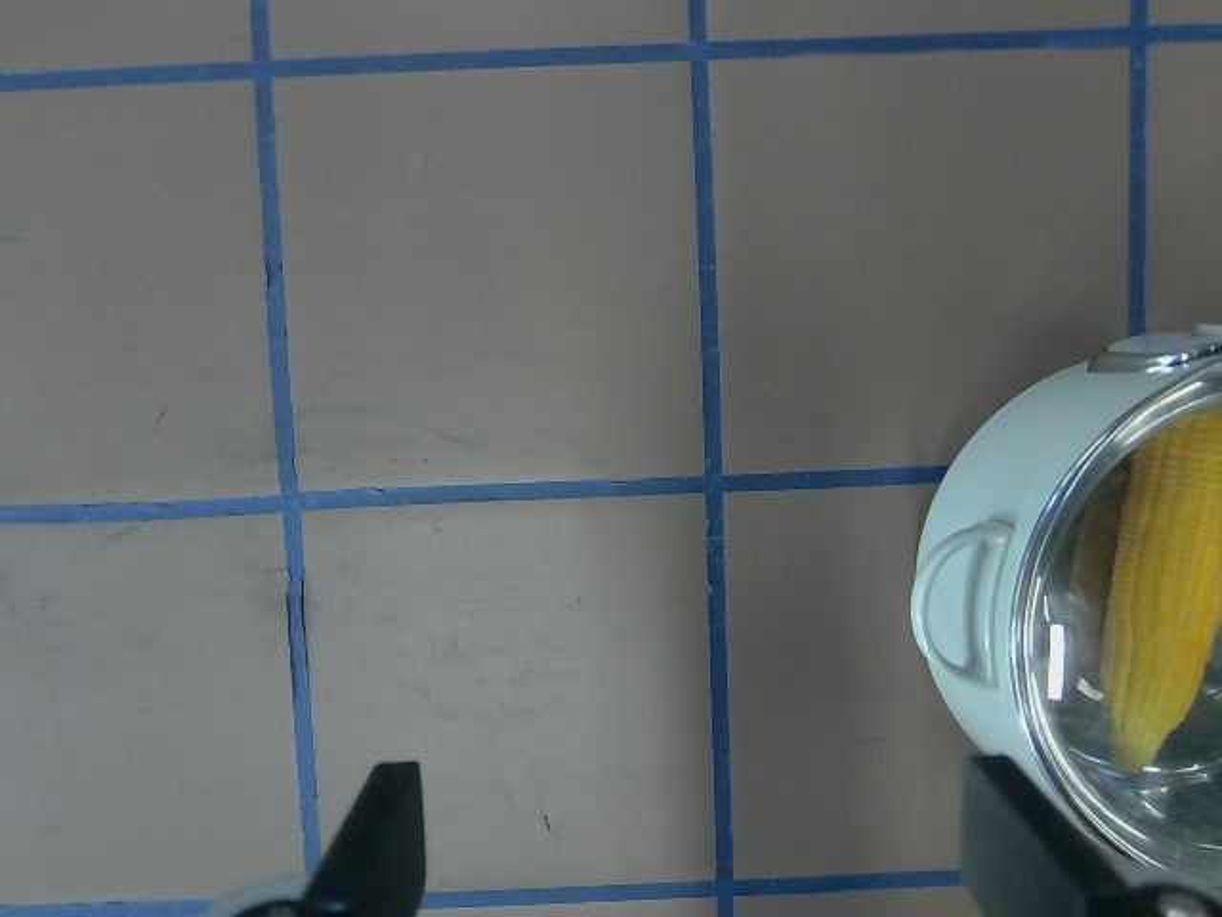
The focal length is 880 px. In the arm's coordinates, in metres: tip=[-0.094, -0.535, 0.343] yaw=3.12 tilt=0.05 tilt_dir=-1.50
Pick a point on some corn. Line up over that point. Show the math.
Corn: at (1165, 597)
Going straight down, the gripper lands at: (641, 526)
Gap right in the picture: about 0.250 m
Gap up in the picture: about -0.025 m
Picture right, in the arm's axes = (cos(yaw), sin(yaw)) = (cos(3.12), sin(3.12)) = (-1.000, 0.022)
Picture up, in the arm's axes = (-sin(yaw), cos(yaw)) = (-0.022, -1.000)
Move = gap right * picture right + gap up * picture up = 0.250 * (-1.000, 0.022) + (-0.025) * (-0.022, -1.000) = (-0.249, 0.030) m
New position = tip + move = (-0.094, -0.535) + (-0.249, 0.030) = (-0.343, -0.505) m
Distance to move = sqrt((-0.249)^2 + 0.030^2) = 0.251 m
Lined up already (within 0.02 m)? 0.251 >= 0.02, so no
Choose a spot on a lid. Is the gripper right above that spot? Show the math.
Lid: at (1114, 648)
Going straight down, the gripper lands at: (641, 526)
Gap right in the picture: about 0.236 m
Gap up in the picture: about -0.055 m
Picture right, in the arm's axes = (cos(yaw), sin(yaw)) = (cos(3.12), sin(3.12)) = (-1.000, 0.022)
Picture up, in the arm's axes = (-sin(yaw), cos(yaw)) = (-0.022, -1.000)
Move = gap right * picture right + gap up * picture up = 0.236 * (-1.000, 0.022) + (-0.055) * (-0.022, -1.000) = (-0.235, 0.060) m
New position = tip + move = (-0.094, -0.535) + (-0.235, 0.060) = (-0.329, -0.475) m
Distance to move = sqrt((-0.235)^2 + 0.060^2) = 0.243 m
Lined up (within 0.02 m)? 0.243 >= 0.02, so no
